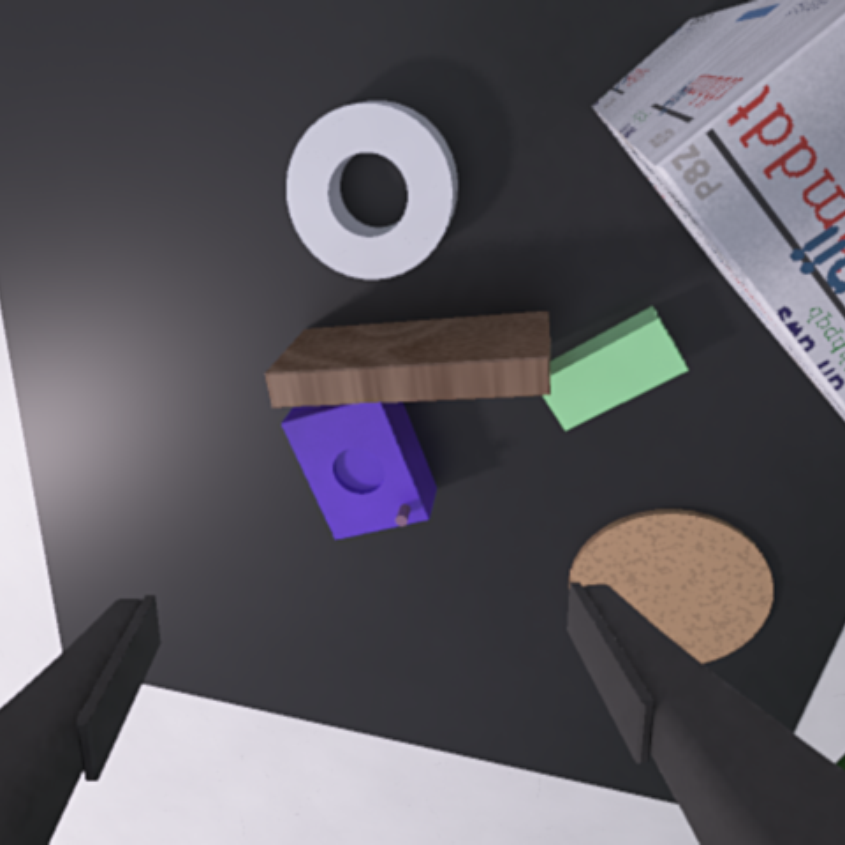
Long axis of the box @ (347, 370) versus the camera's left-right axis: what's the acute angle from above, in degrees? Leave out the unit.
6
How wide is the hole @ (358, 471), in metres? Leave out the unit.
0.024
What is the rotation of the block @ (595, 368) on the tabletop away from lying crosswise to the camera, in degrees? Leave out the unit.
34
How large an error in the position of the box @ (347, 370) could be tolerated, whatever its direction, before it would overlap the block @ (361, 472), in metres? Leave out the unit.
0.008
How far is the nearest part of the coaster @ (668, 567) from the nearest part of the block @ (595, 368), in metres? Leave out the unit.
0.060
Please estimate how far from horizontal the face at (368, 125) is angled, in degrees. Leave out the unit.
0
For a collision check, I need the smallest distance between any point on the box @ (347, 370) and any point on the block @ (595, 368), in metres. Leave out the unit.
0.007
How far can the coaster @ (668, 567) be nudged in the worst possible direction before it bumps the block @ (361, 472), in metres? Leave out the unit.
0.075
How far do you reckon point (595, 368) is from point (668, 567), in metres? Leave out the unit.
0.113
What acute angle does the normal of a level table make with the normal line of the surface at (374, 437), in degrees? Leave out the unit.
0
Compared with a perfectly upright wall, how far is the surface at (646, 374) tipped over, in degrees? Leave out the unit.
90
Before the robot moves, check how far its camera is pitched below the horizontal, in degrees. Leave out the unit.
63
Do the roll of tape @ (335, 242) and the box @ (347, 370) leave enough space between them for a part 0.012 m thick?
yep
